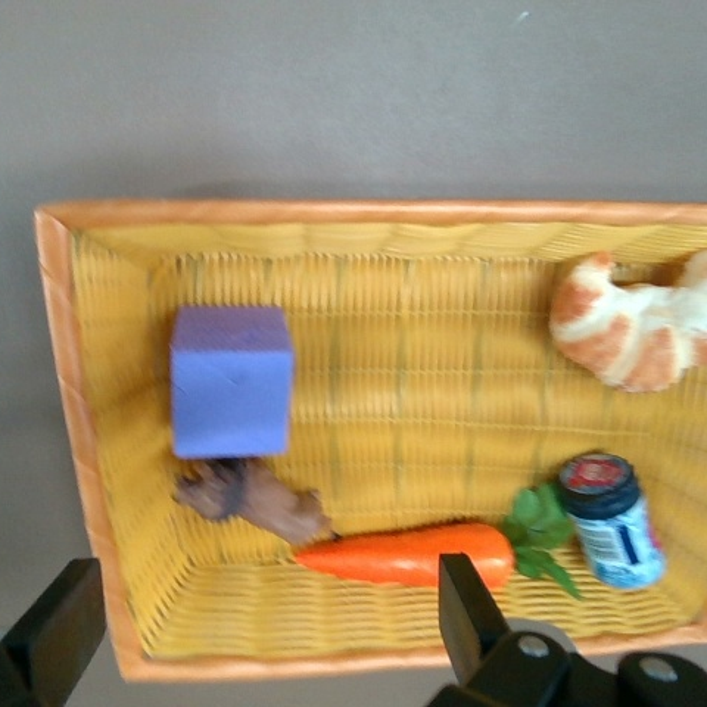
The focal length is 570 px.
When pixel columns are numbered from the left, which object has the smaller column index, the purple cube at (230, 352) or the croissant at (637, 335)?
the purple cube
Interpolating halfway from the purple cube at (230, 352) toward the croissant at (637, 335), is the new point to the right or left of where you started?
right
